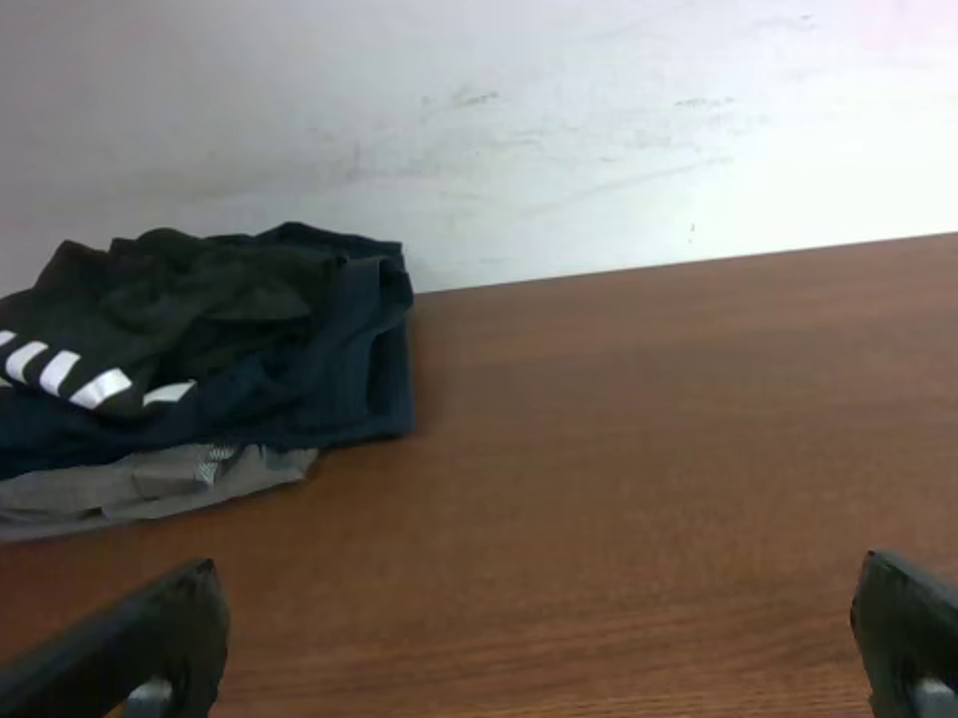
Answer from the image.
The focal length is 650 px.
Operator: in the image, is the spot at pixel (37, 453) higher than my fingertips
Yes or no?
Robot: Yes
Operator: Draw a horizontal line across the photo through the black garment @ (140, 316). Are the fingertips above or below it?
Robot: Below
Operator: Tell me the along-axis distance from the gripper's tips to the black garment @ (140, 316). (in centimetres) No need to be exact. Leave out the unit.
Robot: 31
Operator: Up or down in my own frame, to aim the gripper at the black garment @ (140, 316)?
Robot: down
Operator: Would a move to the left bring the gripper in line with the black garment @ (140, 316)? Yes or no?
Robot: Yes
